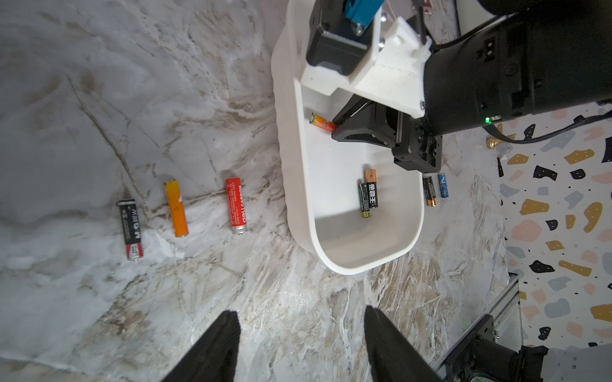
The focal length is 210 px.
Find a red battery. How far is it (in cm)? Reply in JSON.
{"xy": [232, 183], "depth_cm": 19.4}
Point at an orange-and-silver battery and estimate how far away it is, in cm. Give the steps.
Pixel: (173, 190)
Opposite edges: (171, 181), (182, 236)
Size in the image = sqrt((182 - 171)^2 + (236 - 181)^2) = 56 px
True size: about 4.3 cm
Depth = focal length * true size / size in the image = 210 * 4.3 / 56 = 16.1 cm
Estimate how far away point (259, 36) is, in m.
0.23
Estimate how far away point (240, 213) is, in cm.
19.5
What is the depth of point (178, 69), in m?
0.18
